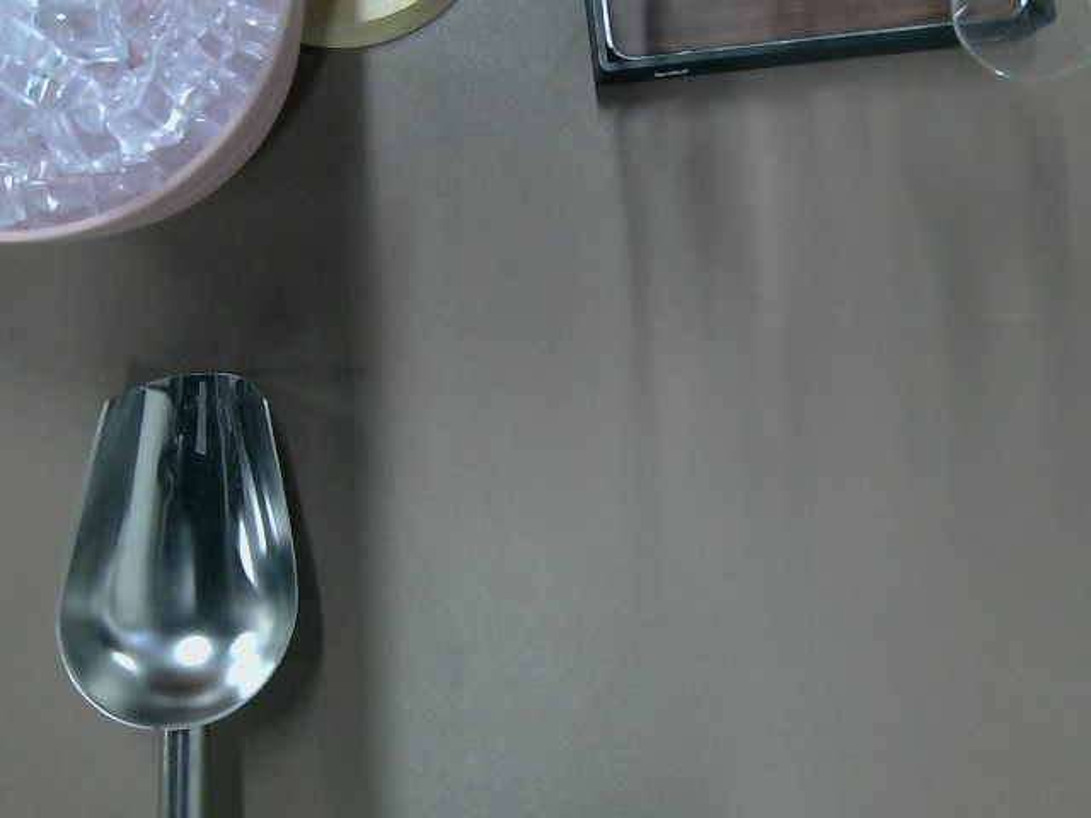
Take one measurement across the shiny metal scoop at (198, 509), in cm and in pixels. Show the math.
Physical span ~ 14.8 cm
Opposite edges: (153, 726), (227, 376)
Span in the image = sqrt((227 - 153)**2 + (726 - 376)**2) = 358 px
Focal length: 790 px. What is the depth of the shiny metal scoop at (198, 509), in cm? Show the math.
Distance = focal length * physical span / span in the image = 790 * 14.8 / 358 = 32.7 cm
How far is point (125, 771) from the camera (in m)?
0.359
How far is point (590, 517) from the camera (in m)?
0.369
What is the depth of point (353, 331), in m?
0.362
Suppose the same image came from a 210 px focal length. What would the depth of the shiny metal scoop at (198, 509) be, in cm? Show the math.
Distance = focal length * physical span / span in the image = 210 * 14.8 / 358 = 8.7 cm
